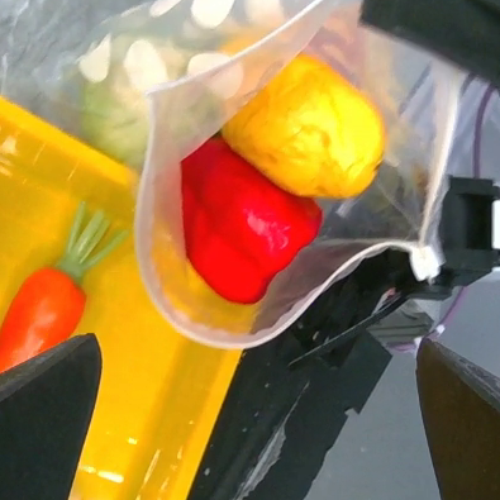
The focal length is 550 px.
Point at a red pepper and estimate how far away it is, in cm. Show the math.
Pixel: (252, 224)
Edges: (199, 274), (264, 176)
Size in pixels = √((264 − 199)² + (274 − 176)²) = 118 px
True size ≈ 6.3 cm
Distance = focal length × true size / size in pixels = 550 × 6.3 / 118 = 29.4 cm
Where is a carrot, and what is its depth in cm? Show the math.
Pixel: (44, 313)
Edges: (20, 286), (78, 319)
Size in pixels = √((78 − 20)² + (319 − 286)²) = 67 px
True size ≈ 4.0 cm
Distance = focal length × true size / size in pixels = 550 × 4.0 / 67 = 32.8 cm
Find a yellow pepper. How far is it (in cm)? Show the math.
Pixel: (305, 131)
Edges: (273, 181), (354, 88)
Size in pixels = √((354 − 273)² + (181 − 88)²) = 123 px
True size ≈ 5.8 cm
Distance = focal length × true size / size in pixels = 550 × 5.8 / 123 = 25.9 cm
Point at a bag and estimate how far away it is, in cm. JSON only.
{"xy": [189, 53], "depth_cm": 26.1}
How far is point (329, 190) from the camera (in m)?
0.267
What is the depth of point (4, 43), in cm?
38.0
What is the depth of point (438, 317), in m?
0.541
